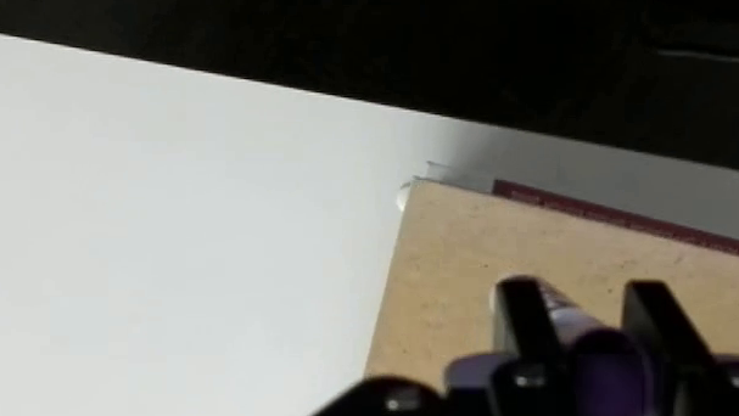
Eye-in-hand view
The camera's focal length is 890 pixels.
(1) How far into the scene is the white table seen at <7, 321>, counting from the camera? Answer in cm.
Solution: 40.9 cm
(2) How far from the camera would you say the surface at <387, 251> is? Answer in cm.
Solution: 39.2 cm
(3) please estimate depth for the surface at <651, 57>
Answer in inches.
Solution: 38.3 in
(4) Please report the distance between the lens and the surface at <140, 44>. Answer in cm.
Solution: 104.0 cm
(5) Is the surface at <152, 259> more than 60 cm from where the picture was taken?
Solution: no
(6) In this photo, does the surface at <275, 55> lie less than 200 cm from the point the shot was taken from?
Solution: yes
